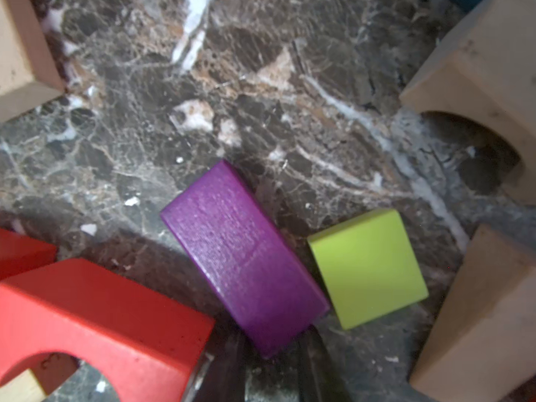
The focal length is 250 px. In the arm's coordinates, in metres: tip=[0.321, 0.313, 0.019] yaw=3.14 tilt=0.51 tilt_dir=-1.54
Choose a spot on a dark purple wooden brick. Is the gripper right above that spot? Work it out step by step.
Dark purple wooden brick: at (270, 295)
Spot straight below the gripper: (270, 339)
Error right in the picture ≈ 0.000 m
Error up in the picture ≈ 0.019 m
Picture right, in the arm's axes = (cos(yaw), sin(yaw)) = (cos(3.14), sin(3.14)) = (-1.000, 0.002)
Picture up, in the arm's axes = (-sin(yaw), cos(yaw)) = (-0.002, -1.000)
Move = error right × picture right + error up × picture up = 0.000 × (-1.000, 0.002) + 0.019 × (-0.002, -1.000) = (0.000, -0.019) m
Goal = tip + move = (0.321, 0.313) + (0.000, -0.019) = (0.321, 0.294) m
Length of the move = √(0.000² + (-0.019)²) = 0.019 m
Lined up (within 0.02 m)? 0.019 < 0.02, so yes
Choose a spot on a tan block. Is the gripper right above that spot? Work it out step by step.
Tan block: at (520, 310)
Spot straight below the gripper: (270, 339)
Error right in the picture ≈ 0.077 m
Error up in the picture ≈ 0.017 m
Picture right, in the arm's axes = (cos(yaw), sin(yaw)) = (cos(3.14), sin(3.14)) = (-1.000, 0.002)
Picture up, in the arm's axes = (-sin(yaw), cos(yaw)) = (-0.002, -1.000)
Move = error right × picture right + error up × picture up = 0.077 × (-1.000, 0.002) + 0.017 × (-0.002, -1.000) = (-0.077, -0.017) m
Goal = tip + move = (0.321, 0.313) + (-0.077, -0.017) = (0.244, 0.296) m
Length of the move = √((-0.077)² + (-0.017)²) = 0.079 m
Lined up (within 0.02 m)? 0.079 ≥ 0.02, so no
